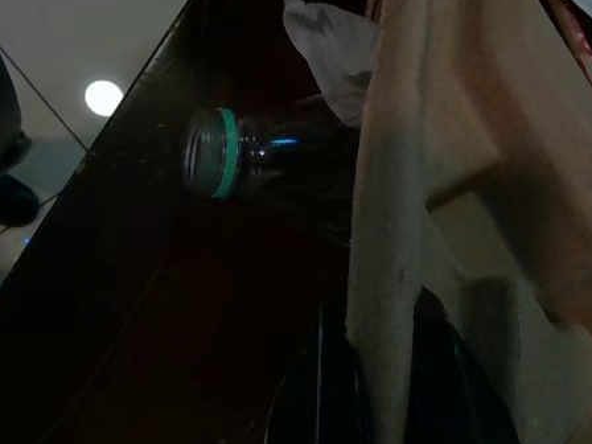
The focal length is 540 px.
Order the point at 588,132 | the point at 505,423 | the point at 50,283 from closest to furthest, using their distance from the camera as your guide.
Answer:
the point at 505,423
the point at 588,132
the point at 50,283

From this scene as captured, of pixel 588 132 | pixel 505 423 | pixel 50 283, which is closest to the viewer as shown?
pixel 505 423

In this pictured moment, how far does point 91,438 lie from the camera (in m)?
0.174

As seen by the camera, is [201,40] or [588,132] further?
[201,40]

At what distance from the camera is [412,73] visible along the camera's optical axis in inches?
4.17

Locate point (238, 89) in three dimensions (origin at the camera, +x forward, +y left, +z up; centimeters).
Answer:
(21.4, 2.3, 5.3)

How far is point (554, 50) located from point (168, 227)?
0.135 meters

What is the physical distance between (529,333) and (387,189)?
0.041 metres

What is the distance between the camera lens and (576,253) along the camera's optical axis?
12.6cm

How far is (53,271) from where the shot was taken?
0.178 m

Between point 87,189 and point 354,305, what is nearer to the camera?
point 354,305

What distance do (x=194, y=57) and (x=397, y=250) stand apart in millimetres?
153

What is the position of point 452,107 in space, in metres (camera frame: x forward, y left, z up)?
(0.131, -0.039, 0.029)

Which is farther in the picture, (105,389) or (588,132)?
(105,389)

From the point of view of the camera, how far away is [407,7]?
0.382 feet

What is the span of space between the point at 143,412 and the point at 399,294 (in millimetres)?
129

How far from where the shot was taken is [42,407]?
0.558ft

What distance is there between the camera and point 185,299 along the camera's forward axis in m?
0.192

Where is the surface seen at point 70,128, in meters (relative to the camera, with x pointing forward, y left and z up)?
(0.849, 0.348, 0.145)

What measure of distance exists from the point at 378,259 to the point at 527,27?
83mm

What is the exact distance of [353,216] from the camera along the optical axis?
0.094 m

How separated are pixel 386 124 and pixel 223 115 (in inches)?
2.91

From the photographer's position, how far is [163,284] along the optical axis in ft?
0.623
